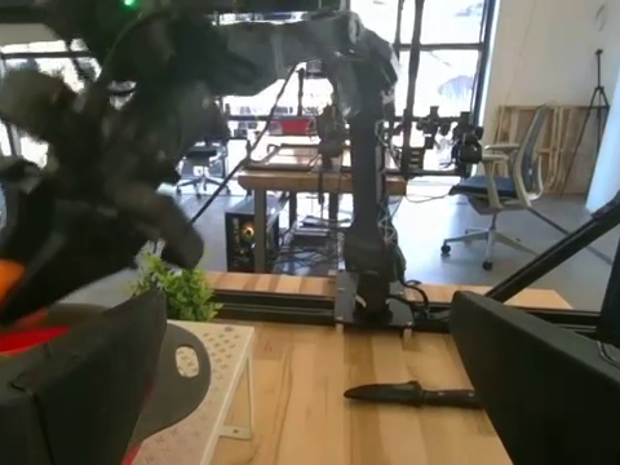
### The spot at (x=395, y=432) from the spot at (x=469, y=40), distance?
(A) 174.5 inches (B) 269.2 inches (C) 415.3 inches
(A)

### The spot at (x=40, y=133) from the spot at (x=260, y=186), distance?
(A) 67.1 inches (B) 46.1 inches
(A)

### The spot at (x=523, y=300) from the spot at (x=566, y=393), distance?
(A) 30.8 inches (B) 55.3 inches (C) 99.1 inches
(A)

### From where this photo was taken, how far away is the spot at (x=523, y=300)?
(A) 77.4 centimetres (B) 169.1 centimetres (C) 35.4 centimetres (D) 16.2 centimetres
(A)

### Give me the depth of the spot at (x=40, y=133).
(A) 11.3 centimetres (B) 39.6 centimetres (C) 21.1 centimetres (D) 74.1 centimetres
(C)

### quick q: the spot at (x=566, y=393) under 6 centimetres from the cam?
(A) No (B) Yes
(A)

